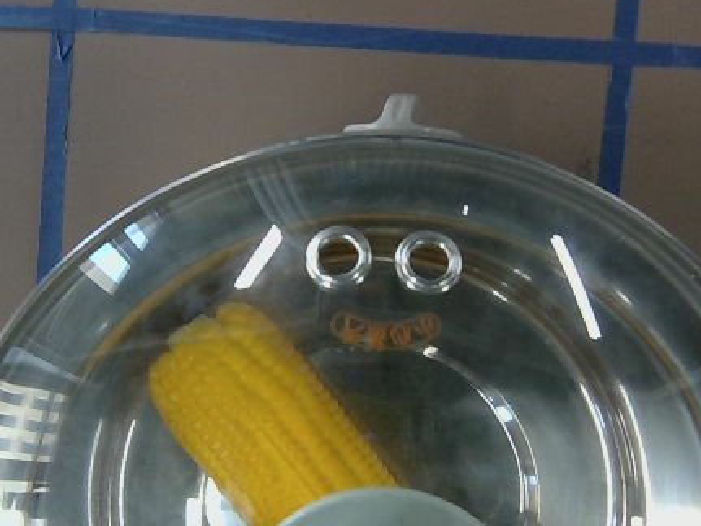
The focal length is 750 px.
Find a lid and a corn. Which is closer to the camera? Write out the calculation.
Lid: pixel (534, 360), depth ≈ 27.5 cm
Corn: pixel (238, 393), depth ≈ 24.2 cm
Depths: 24.2 < 27.5
Closer: corn
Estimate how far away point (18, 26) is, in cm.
32.8
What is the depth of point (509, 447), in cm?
29.9
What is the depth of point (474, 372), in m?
0.293
